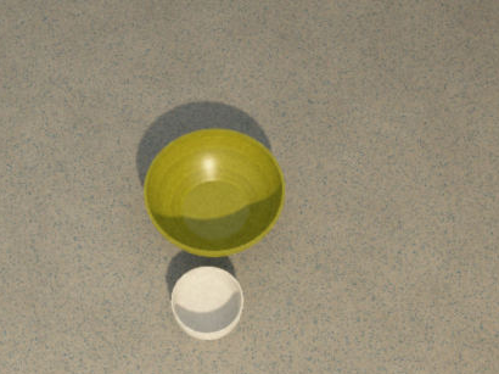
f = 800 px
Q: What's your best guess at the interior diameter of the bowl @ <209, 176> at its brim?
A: 0.120 meters.
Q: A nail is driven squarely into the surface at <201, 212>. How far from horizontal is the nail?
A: 90°.
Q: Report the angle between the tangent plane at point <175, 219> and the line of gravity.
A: 52°.
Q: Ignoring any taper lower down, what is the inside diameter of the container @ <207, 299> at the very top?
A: 0.059 meters.
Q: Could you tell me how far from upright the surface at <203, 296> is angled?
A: 90°.
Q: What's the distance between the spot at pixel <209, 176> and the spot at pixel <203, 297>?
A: 0.122 meters.
